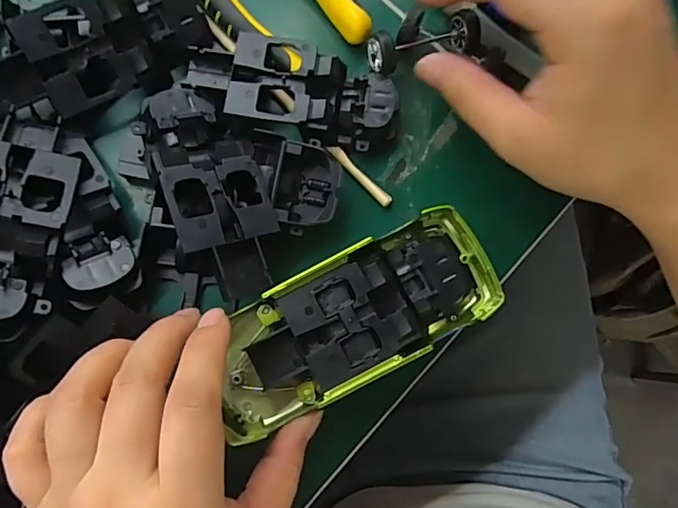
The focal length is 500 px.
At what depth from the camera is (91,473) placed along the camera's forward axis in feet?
0.528

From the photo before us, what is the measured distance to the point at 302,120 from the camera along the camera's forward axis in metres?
0.228

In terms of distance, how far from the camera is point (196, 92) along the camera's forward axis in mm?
230

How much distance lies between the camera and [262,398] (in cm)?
22.3

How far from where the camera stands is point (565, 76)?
190mm

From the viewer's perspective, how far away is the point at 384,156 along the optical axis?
25.5cm

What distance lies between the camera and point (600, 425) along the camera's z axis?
440 mm

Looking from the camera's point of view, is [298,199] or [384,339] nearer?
[384,339]

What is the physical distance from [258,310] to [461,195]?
117 millimetres

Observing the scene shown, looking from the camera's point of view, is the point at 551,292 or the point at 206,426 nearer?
the point at 206,426

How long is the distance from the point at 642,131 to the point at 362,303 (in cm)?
12.5

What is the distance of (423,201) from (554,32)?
0.309 ft

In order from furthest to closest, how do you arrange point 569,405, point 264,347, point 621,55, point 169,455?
point 569,405, point 264,347, point 621,55, point 169,455

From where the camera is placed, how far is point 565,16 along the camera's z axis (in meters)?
0.180

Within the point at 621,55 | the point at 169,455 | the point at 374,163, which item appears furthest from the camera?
the point at 374,163

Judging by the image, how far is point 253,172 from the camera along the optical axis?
224 millimetres

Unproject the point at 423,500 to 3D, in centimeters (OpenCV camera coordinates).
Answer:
(5.8, 17.0, 34.5)

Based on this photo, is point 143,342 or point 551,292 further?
point 551,292

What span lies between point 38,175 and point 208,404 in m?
0.123

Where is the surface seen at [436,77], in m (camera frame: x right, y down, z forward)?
(0.043, -0.078, 0.227)

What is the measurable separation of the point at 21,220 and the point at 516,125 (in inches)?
7.89

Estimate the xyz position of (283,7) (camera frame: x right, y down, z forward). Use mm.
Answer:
(-29, -128, 263)

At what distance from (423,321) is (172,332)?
0.355ft
